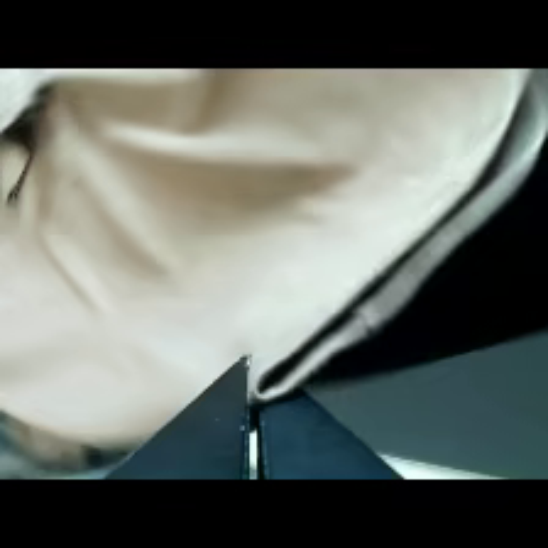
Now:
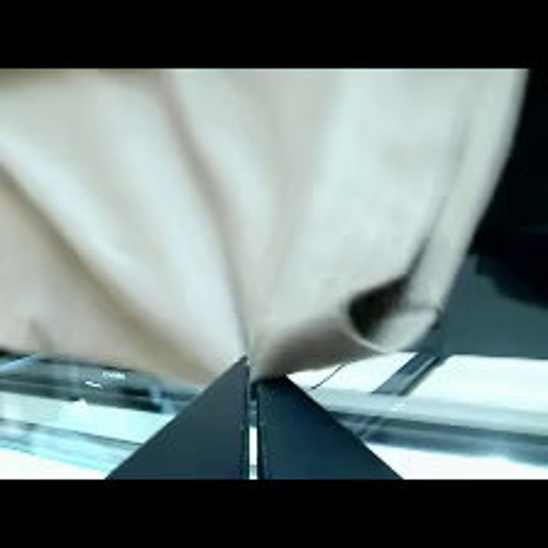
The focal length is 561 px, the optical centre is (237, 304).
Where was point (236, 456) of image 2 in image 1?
on the gripper
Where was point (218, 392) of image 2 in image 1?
on the gripper
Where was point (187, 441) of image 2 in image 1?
on the gripper
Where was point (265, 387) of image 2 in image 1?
on the gripper
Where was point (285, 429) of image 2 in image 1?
on the gripper
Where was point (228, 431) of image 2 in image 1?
on the gripper
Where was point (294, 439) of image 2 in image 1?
on the gripper
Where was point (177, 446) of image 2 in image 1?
on the gripper
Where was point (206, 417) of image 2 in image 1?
on the gripper
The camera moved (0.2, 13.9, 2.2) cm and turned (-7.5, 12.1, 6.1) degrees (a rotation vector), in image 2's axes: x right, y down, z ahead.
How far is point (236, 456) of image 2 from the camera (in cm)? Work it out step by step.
Match in image 1: it moves with the camera, so can't triangulate
Estimated depth ≈ 10.8 cm
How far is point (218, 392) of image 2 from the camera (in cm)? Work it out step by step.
Match in image 1: it moves with the camera, so can't triangulate
Estimated depth ≈ 13.7 cm
